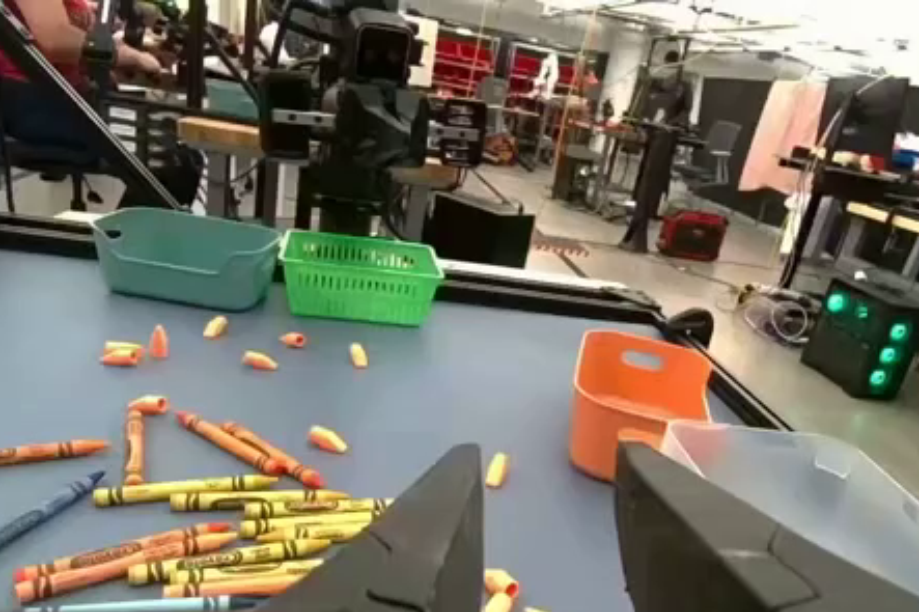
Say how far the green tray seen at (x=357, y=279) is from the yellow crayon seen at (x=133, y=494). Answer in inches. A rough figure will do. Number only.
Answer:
13
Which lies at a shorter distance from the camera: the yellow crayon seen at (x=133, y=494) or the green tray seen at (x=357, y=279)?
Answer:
yellow crayon
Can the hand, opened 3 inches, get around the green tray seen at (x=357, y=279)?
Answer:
No
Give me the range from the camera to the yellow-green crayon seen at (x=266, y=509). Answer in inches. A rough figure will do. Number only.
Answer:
14
